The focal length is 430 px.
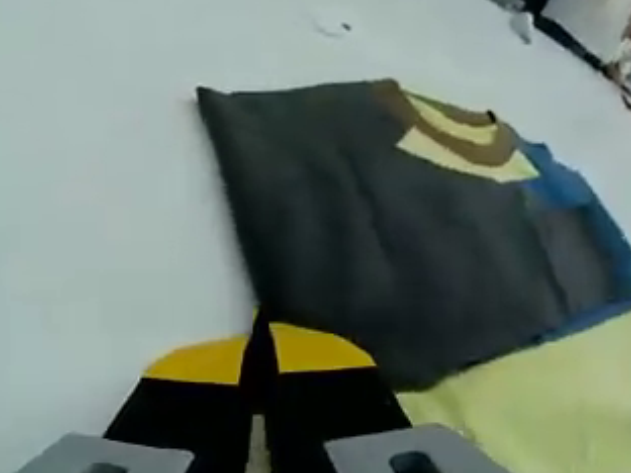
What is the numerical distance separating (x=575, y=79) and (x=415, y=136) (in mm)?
788

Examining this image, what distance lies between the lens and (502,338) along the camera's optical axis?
0.180 m

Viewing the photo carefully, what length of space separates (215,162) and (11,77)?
10.3cm

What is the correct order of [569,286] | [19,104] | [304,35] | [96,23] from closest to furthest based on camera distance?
[19,104] < [96,23] < [569,286] < [304,35]

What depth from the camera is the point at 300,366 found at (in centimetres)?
9.1

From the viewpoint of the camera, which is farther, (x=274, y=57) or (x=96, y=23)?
(x=274, y=57)

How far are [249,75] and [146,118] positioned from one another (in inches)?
3.01

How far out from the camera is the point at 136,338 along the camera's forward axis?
0.389 ft

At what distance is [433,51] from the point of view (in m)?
0.399

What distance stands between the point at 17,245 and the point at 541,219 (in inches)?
11.53

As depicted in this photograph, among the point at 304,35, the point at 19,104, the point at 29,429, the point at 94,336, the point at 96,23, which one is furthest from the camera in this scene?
the point at 304,35

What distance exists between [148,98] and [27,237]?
93 mm

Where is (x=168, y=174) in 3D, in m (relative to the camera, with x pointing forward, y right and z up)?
(0.159, -0.057, 0.023)

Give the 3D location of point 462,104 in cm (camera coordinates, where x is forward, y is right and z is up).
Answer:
(33.9, 12.8, 10.6)

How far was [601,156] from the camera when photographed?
47.9 centimetres

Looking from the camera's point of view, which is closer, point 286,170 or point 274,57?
point 286,170

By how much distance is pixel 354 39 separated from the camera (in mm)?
326

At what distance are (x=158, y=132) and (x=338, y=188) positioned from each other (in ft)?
0.271

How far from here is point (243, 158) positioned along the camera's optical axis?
0.577ft

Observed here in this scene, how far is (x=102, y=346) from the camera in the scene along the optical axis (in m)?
0.112

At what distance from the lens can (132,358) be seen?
0.114 meters

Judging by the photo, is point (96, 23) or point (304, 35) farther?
point (304, 35)

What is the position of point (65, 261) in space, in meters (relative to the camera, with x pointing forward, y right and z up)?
(0.120, -0.078, -0.011)
